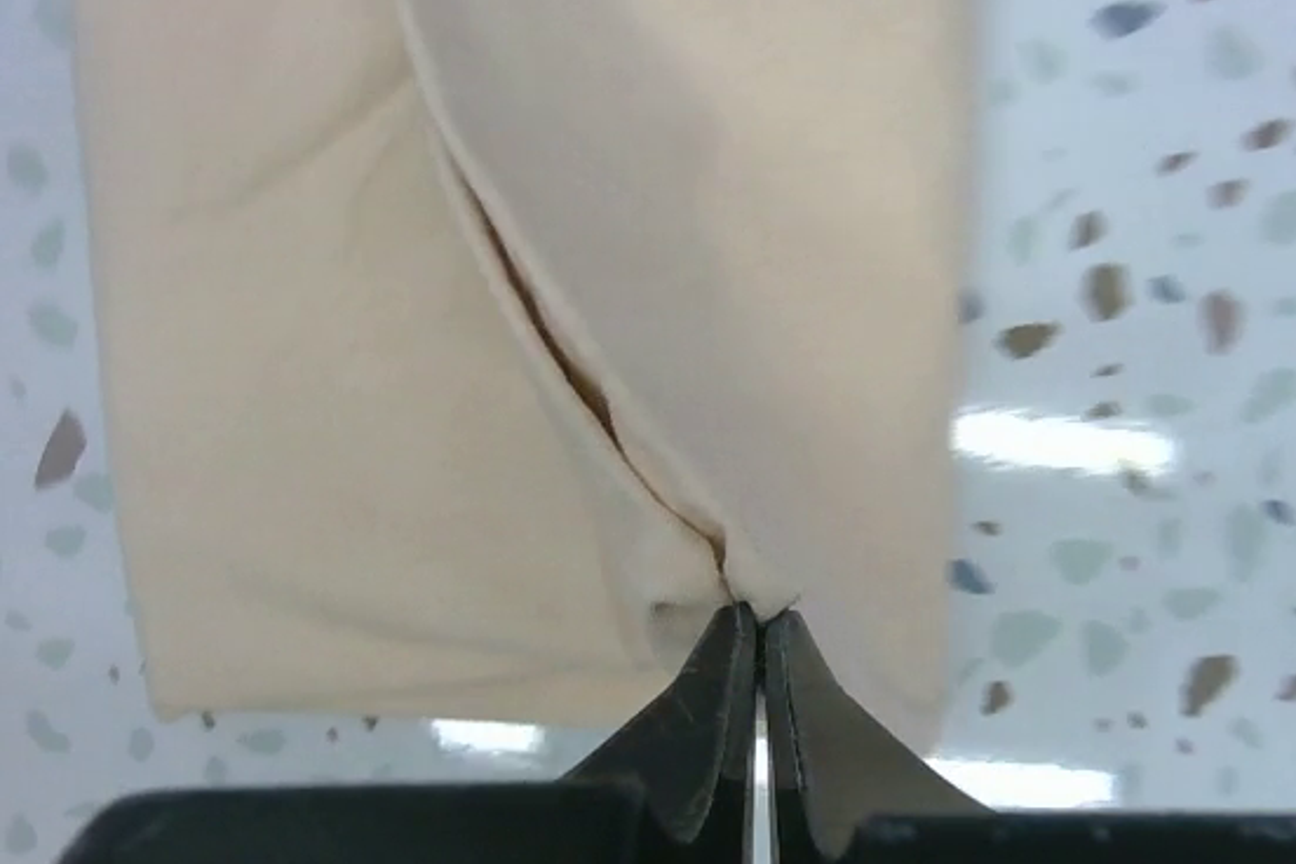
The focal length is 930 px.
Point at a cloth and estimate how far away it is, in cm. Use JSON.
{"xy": [529, 271], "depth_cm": 27.4}
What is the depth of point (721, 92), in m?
0.282
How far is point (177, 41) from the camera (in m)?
0.268
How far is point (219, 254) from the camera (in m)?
0.278
